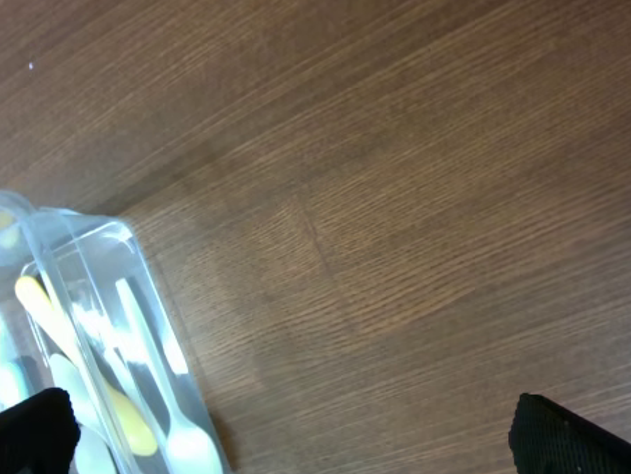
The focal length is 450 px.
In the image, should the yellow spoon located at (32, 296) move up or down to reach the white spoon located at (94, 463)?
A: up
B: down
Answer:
B
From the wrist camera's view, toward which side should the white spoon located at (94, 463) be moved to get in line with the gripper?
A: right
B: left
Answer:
A
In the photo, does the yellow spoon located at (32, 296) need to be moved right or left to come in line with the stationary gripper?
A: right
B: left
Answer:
A
